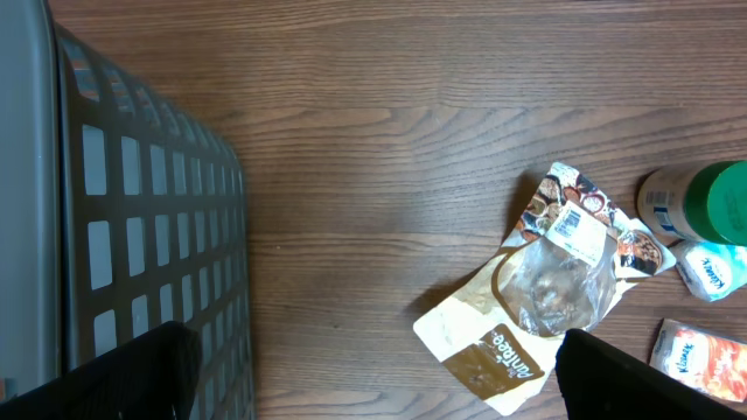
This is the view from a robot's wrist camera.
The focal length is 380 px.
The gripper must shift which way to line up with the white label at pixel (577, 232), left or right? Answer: Right for the white label at pixel (577, 232).
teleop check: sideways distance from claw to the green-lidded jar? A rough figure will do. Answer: It comes to 25 cm right.
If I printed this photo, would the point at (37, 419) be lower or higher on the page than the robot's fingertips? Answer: The point at (37, 419) is lower in the photo.
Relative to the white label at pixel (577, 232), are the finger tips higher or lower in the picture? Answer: In the picture, the finger tips appear lower than the white label at pixel (577, 232).
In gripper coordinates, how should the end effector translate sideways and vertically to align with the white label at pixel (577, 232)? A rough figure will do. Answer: Shift 17 cm right and 9 cm down.
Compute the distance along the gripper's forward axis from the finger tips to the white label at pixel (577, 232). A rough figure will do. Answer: About 21 cm, forward only.
